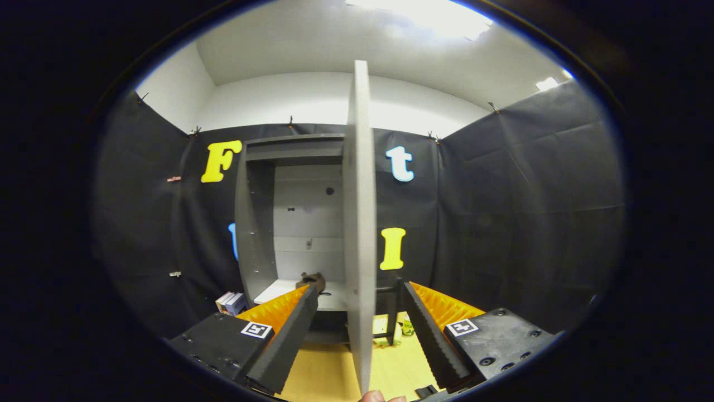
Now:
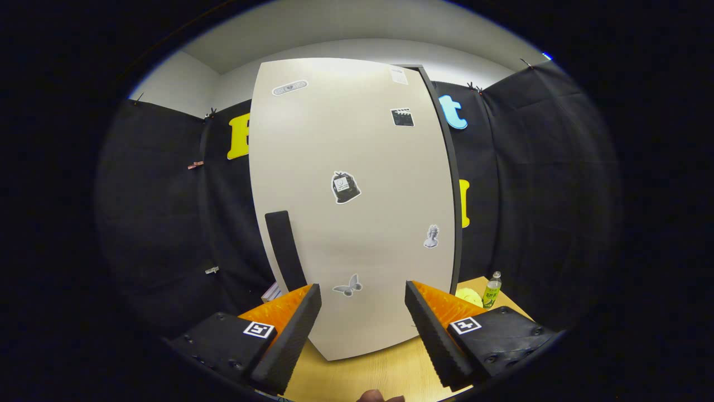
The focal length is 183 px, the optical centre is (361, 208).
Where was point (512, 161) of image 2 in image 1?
[453, 211]
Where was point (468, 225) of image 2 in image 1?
[401, 267]
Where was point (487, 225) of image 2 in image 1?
[422, 268]
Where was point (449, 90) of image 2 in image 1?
[405, 140]
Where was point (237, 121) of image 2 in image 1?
[216, 147]
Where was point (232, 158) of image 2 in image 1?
[204, 181]
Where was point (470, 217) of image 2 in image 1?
[404, 260]
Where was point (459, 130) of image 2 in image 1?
[404, 183]
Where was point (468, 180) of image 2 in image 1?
[405, 228]
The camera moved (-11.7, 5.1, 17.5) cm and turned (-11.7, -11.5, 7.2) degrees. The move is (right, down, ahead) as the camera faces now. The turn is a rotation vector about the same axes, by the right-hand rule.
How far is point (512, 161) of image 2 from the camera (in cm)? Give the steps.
In image 1: (453, 211)
Lens distortion: too large to triangulate
Depth by eye ≈ 85.6 cm
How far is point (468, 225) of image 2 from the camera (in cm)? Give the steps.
In image 1: (401, 267)
Lens distortion: too large to triangulate
Depth by eye ≈ 102.9 cm
